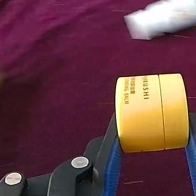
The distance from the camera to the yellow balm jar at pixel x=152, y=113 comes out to 0.10m.
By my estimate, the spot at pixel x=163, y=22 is 0.22m from the camera.
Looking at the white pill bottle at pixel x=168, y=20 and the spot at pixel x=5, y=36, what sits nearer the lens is the white pill bottle at pixel x=168, y=20.
